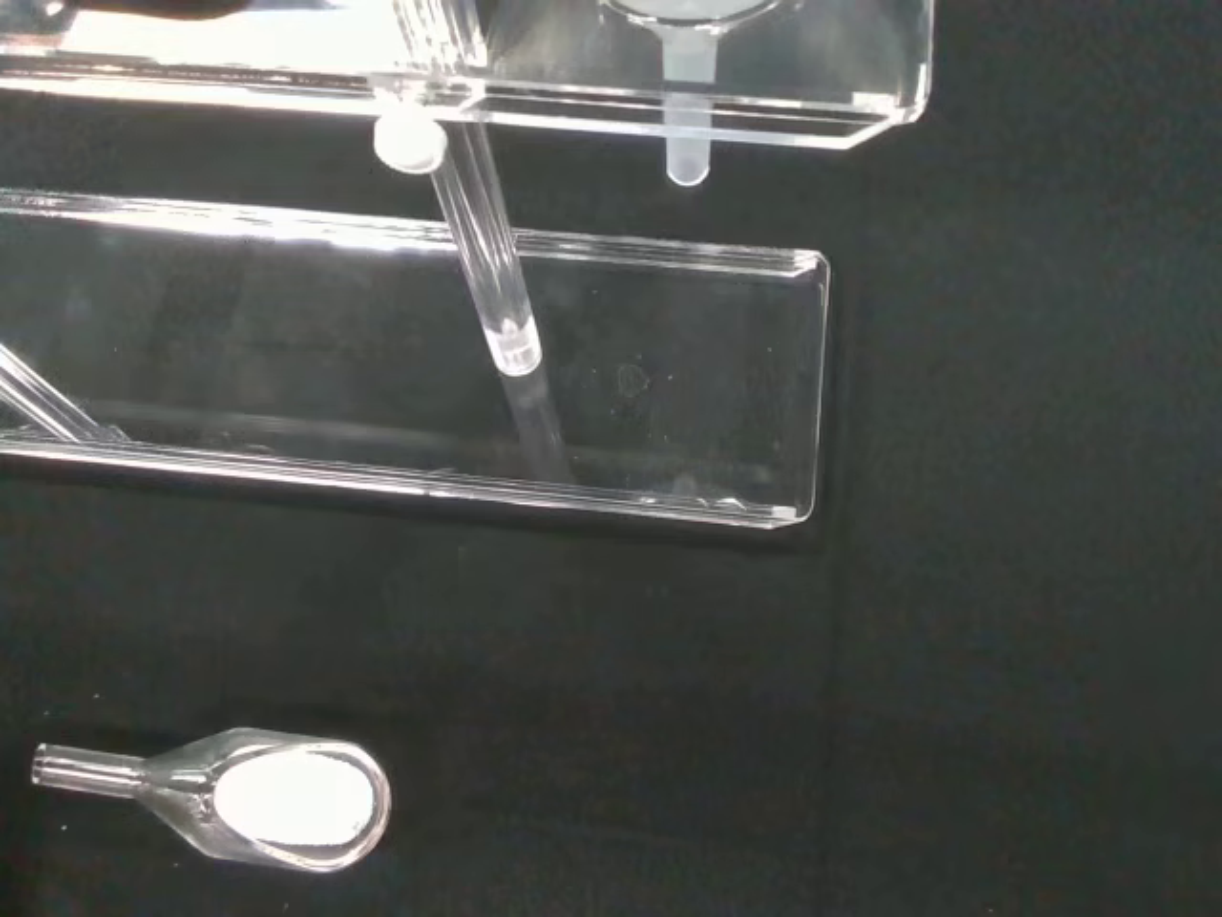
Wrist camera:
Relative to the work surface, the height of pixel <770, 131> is one hundred eighty-one millimetres.
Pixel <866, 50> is one hundred eighty-seven millimetres above the work surface.
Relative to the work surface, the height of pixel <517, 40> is one hundred eighty-three millimetres.
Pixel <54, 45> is one hundred eighty-four millimetres above the work surface.
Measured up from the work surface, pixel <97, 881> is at zero millimetres.
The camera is three hundred forty-three millimetres above the work surface.
